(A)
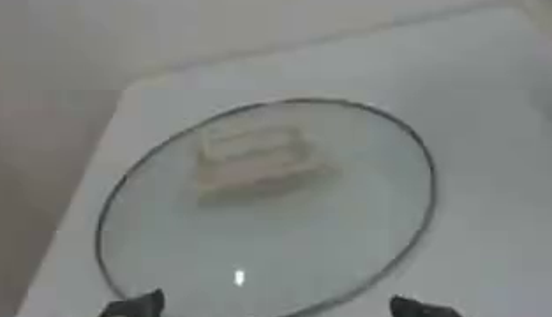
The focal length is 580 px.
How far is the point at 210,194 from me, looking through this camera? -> 50.1cm
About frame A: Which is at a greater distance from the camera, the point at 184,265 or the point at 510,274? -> the point at 184,265
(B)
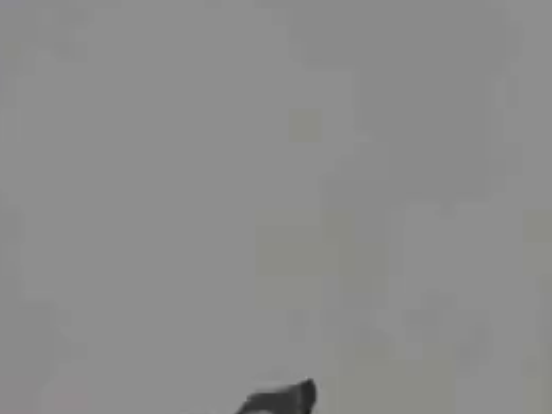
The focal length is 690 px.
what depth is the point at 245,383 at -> 52.2cm
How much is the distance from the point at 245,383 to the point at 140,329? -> 8.7cm
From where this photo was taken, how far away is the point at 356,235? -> 50.1cm
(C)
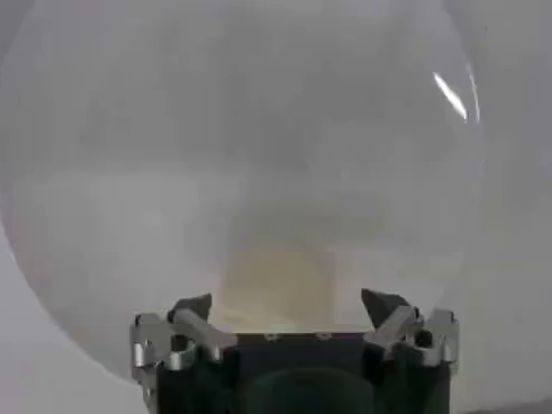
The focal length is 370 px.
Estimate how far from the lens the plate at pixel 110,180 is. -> 22.2cm
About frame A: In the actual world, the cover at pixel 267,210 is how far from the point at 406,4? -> 34.6cm
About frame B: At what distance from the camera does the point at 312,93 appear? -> 50.5cm
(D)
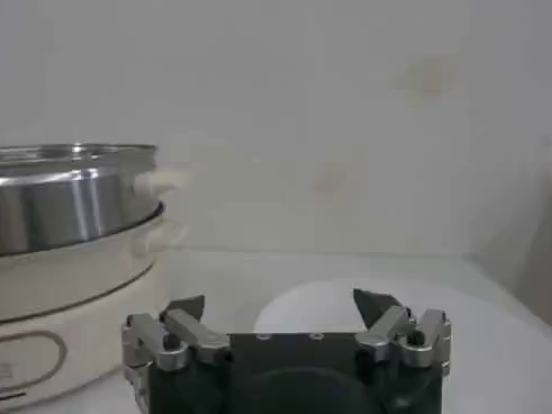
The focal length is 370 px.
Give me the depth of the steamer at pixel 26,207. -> 27.9cm
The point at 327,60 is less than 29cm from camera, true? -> nope
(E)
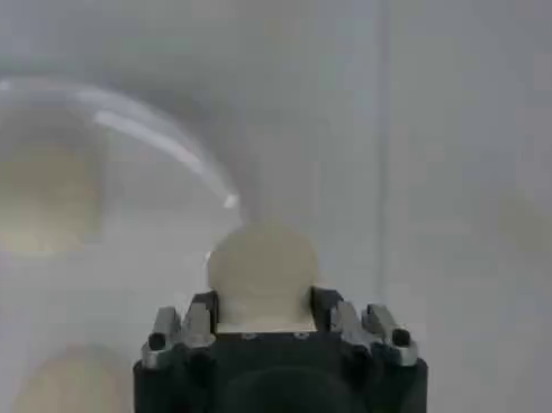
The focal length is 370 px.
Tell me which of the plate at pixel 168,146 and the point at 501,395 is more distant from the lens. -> the point at 501,395
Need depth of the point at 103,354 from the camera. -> 27.3cm
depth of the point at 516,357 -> 45.2cm
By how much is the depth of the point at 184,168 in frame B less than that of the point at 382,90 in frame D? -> 11.4cm
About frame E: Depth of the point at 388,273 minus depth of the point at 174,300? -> 10.9cm
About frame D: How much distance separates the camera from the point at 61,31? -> 65.2cm
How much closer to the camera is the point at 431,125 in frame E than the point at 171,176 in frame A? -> 12.2cm
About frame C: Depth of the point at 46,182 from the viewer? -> 20.8cm
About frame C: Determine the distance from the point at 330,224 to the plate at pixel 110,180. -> 14.9cm
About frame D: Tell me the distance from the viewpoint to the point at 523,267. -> 69.9cm
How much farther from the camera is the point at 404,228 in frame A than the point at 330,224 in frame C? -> 15.6cm
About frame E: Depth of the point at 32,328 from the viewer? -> 25.1cm
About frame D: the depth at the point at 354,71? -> 63.7cm
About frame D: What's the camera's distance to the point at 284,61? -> 64.0cm
